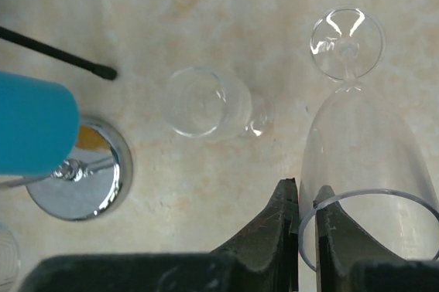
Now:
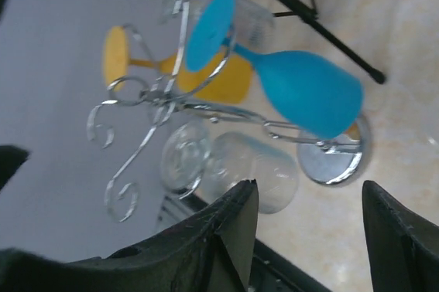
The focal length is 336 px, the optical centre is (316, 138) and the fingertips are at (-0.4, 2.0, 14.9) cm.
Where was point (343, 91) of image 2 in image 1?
[45, 107]
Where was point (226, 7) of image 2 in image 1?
out of view
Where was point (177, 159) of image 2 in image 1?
out of view
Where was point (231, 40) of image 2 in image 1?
out of view
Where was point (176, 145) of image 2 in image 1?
out of view
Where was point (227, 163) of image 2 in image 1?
out of view
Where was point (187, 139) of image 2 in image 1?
out of view
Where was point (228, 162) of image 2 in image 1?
out of view
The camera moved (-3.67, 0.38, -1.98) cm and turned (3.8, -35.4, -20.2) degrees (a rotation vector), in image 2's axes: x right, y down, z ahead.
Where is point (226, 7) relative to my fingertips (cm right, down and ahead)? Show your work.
Match in image 1: out of view, so can't triangulate
Estimated depth ≈ 27.0 cm
Right of the camera ≈ -7.3 cm
Down from the camera ≈ -10.7 cm
From the fingertips = (right, down, depth) − fingertips = (-7.3, -10.7, 27.0) − (-0.4, 2.0, 14.9) = (-6.9, -12.7, 12.1) cm
If I closed now, would that point be between the fingertips? no
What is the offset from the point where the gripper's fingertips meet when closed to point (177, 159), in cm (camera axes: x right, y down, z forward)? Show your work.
Match in image 1: out of view, so can't triangulate
Estimated depth ≈ 27.2 cm
Right of the camera = (x − centre x) × depth / focal length = (177 − 316) × 27.2 / 336 = -11.3 cm
Down from the camera = (y − centre y) × depth / focal length = (159 − 138) × 27.2 / 336 = 1.7 cm
From the fingertips = (right, down, depth) − fingertips = (-11.3, 1.7, 27.2) − (-0.4, 2.0, 14.9) = (-10.9, -0.3, 12.3) cm
If I closed now, would that point be between the fingertips? no
